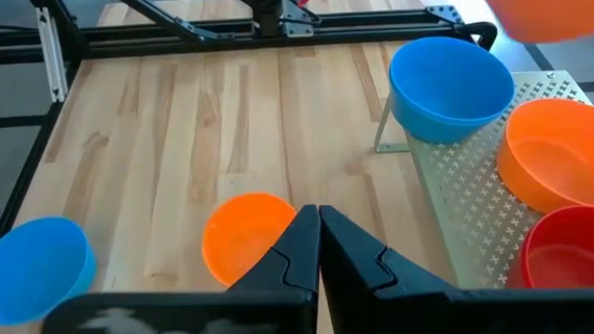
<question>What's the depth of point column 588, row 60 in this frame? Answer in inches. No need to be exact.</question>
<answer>80 in</answer>
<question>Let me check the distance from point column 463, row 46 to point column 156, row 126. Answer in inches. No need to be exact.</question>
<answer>18 in</answer>
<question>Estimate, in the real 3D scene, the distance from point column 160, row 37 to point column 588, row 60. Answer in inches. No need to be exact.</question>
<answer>98 in</answer>
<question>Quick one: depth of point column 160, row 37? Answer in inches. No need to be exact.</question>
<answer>26 in</answer>
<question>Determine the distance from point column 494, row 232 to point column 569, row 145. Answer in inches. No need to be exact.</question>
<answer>5 in</answer>
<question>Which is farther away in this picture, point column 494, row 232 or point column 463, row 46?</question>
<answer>point column 463, row 46</answer>
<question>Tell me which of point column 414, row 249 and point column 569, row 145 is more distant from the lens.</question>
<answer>point column 414, row 249</answer>
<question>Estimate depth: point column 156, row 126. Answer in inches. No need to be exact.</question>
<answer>22 in</answer>
